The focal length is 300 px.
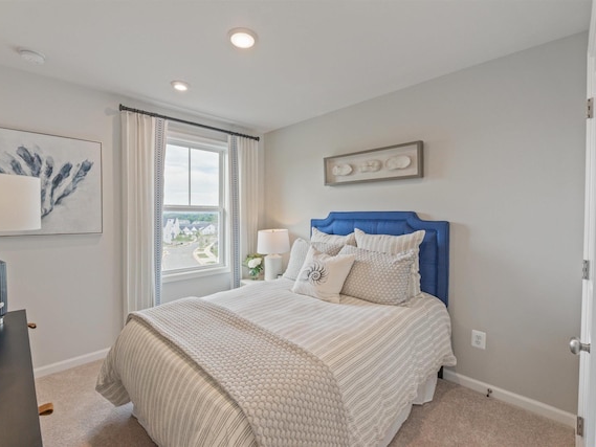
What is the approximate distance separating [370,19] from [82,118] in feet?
8.00

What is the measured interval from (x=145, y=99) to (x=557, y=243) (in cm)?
351

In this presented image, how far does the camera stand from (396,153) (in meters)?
2.67

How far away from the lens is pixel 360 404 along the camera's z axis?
140 centimetres

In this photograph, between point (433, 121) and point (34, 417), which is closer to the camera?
point (34, 417)

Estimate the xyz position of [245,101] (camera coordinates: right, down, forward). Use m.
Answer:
(-0.51, -1.20, 2.88)

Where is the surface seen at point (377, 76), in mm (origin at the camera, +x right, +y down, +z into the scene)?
(640, -1187, 2424)

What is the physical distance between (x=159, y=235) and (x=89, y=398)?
1.44 meters

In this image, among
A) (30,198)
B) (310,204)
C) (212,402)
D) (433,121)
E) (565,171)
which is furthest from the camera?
(310,204)

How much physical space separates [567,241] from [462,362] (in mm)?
1139

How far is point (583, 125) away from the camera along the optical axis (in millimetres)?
1846

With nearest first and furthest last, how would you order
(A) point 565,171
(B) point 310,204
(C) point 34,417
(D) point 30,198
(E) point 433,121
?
(C) point 34,417 → (D) point 30,198 → (A) point 565,171 → (E) point 433,121 → (B) point 310,204

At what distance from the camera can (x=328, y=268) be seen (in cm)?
233

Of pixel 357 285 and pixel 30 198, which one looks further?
pixel 357 285

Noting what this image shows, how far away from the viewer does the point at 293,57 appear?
6.86ft

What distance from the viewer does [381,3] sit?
1593 millimetres

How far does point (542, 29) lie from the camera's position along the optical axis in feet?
6.08

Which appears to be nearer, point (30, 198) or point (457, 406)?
point (30, 198)

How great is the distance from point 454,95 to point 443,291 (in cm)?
155

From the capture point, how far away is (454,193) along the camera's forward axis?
93.6 inches

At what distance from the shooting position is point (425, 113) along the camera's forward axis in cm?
252

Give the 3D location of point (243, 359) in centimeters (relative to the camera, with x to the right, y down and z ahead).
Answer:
(-24, 60, 129)

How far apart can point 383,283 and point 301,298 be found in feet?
2.04
